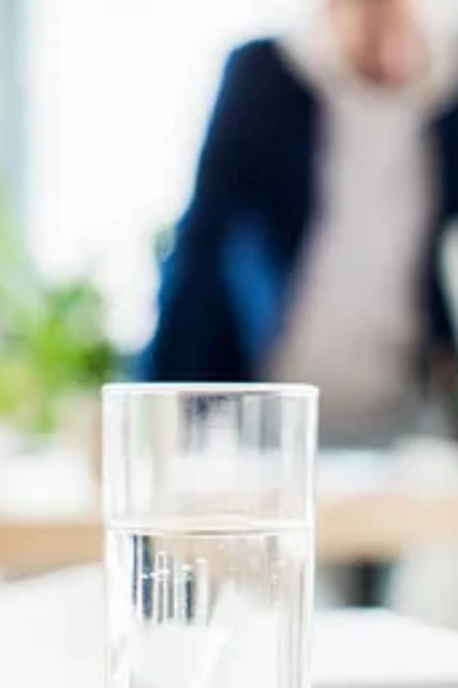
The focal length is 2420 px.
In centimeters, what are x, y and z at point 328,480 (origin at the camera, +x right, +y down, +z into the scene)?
(12, 16, 292)

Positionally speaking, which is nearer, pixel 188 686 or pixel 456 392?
pixel 188 686

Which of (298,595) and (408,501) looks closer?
(298,595)

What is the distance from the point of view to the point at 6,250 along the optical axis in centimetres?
331

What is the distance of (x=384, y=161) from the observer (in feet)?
10.4

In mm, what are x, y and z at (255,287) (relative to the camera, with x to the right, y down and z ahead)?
(36, -75, 3215)

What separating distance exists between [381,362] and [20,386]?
1.57 ft

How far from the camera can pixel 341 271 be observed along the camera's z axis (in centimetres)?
318

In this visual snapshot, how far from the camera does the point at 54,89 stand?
4979 millimetres

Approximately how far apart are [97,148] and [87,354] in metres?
1.82

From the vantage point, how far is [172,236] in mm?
3223

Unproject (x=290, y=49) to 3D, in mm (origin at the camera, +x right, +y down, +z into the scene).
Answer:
(80, -387, 3160)

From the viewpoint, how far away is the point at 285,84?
3137mm

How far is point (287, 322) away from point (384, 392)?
0.53 feet

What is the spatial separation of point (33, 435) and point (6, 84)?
1978 mm

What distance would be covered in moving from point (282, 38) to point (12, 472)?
26.2 inches

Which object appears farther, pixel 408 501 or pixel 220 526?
pixel 408 501

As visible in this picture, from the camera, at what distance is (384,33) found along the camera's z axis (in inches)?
122

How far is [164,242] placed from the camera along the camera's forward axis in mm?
3306

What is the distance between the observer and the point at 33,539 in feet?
8.88

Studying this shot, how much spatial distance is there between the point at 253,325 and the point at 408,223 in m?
0.25
